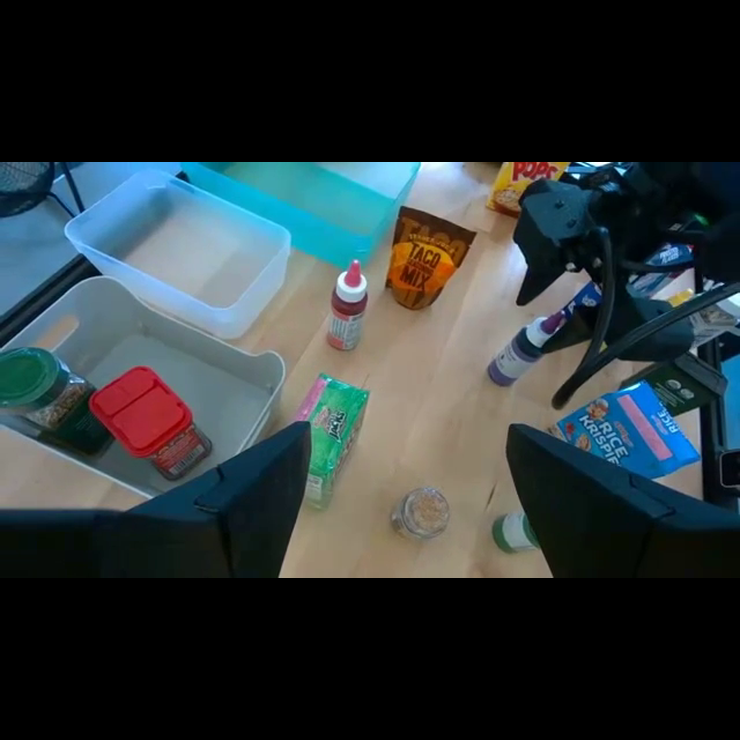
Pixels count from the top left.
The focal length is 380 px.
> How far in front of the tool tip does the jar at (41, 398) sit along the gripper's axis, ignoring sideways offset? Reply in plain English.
The axial distance from the jaws to the jar at (41, 398) is 12.3 centimeters.
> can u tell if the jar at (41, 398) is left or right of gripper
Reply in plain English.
Measured against the claw, the jar at (41, 398) lies left.
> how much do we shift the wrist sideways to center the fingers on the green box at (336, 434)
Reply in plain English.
The side offset from the fingertips to the green box at (336, 434) works out to 3.5 centimeters left.
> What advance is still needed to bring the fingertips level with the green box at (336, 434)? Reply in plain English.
Counting only the direction the gripper points, the green box at (336, 434) is ahead of the jaw tips by 12.1 centimeters.
